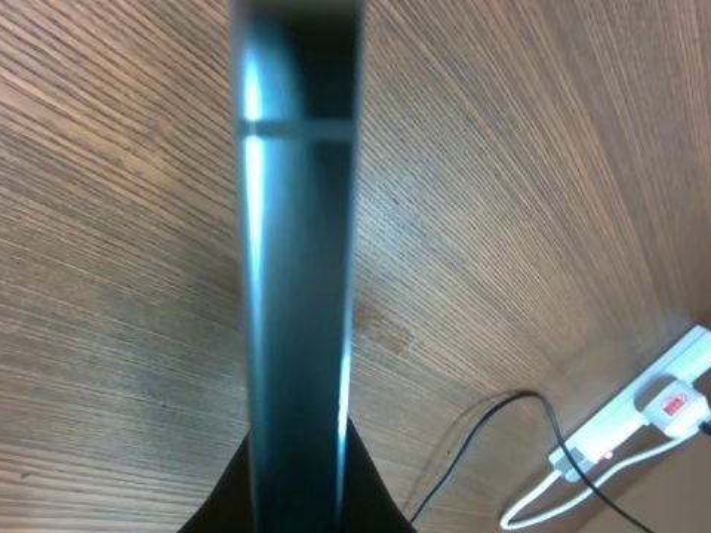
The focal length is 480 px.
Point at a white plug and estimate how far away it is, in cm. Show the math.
Location: (677, 407)
Endpoints: (659, 391), (697, 429)
Apparent size = √((697 - 659)² + (429 - 391)²) = 54 px
Real size ≈ 4.8 cm
Distance from the camera = focal length · real size / apparent size = 480 · 4.8 / 54 = 42.7 cm
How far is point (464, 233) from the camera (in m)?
0.25
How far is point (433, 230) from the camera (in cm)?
23.7
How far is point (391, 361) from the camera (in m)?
0.28
